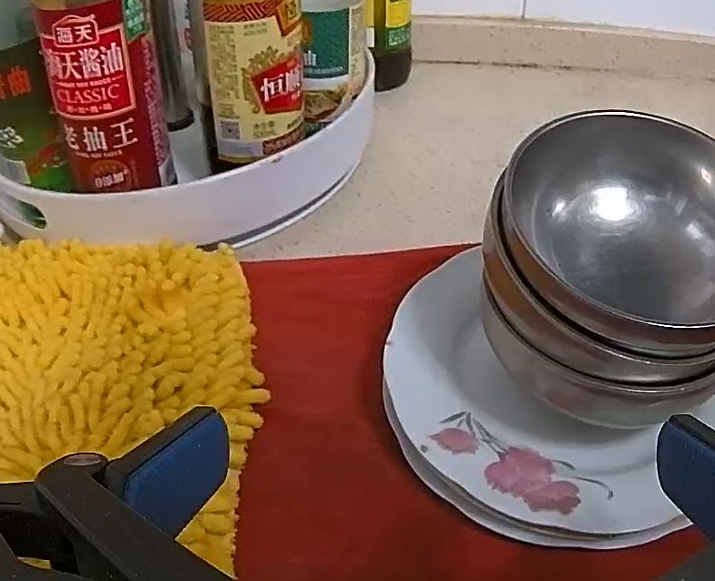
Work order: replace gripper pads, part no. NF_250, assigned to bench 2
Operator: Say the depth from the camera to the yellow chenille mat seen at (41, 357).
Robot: 334 millimetres, roughly.
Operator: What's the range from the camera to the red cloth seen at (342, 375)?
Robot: Roughly 334 millimetres from the viewpoint.
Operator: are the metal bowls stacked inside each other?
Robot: Yes, they're nested in a stack.
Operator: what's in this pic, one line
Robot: A kitchen counter with stacked metal bowls on floral plates, a yellow shaggy mat and a white tray of condiment bottles, seen from a gripper camera.
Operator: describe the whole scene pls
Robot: A stack of metal bowls sits on white floral plates at the right, on a red cloth laid over a light speckled counter. A shaggy yellow mat is on the left, and behind it a round white tray holds several sauce bottles. Dark gripper jaws with blue pads poke in at the bottom edge.
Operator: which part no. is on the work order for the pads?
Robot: The part number is NF_250.
